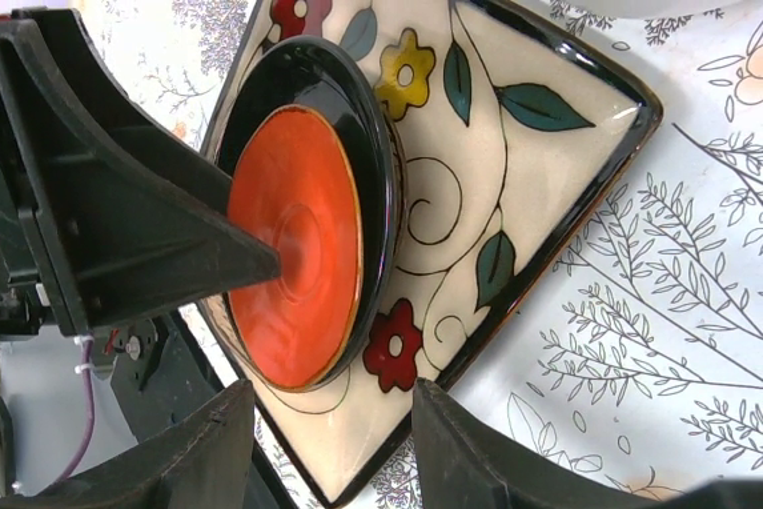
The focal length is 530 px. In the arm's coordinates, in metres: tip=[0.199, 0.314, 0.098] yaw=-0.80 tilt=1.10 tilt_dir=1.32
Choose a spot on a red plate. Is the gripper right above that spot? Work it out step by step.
Red plate: pixel (293, 193)
Spot straight below the gripper: (458, 376)
Offset right in the picture ≈ -0.065 m
Offset up in the picture ≈ 0.075 m
Picture right, in the arm's axes = (cos(yaw), sin(yaw)) = (cos(-0.80), sin(-0.80)) = (0.697, -0.717)
Picture up, in the arm's axes = (-sin(yaw), cos(yaw)) = (0.717, 0.697)
Move = offset right × picture right + offset up × picture up = -0.065 × (0.697, -0.717) + 0.075 × (0.717, 0.697) = (0.008, 0.099) m
New position = tip + move = (0.199, 0.314) + (0.008, 0.099) = (0.207, 0.413) m
Length of the move = √(0.008² + 0.099²) = 0.099 m
Lined up (within 0.02 m)? 0.099 ≥ 0.02, so no
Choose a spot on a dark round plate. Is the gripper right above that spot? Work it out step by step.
Dark round plate: pixel (305, 69)
Spot straight below the gripper: (458, 376)
Offset right in the picture ≈ -0.056 m
Offset up in the picture ≈ 0.124 m
Picture right, in the arm's axes = (cos(yaw), sin(yaw)) = (cos(-0.80), sin(-0.80)) = (0.697, -0.717)
Picture up, in the arm's axes = (-sin(yaw), cos(yaw)) = (0.717, 0.697)
Move = offset right × picture right + offset up × picture up = -0.056 × (0.697, -0.717) + 0.124 × (0.717, 0.697) = (0.050, 0.127) m
New position = tip + move = (0.199, 0.314) + (0.050, 0.127) = (0.249, 0.441) m
Length of the move = √(0.050² + 0.127²) = 0.136 m
Lined up (within 0.02 m)? 0.136 ≥ 0.02, so no
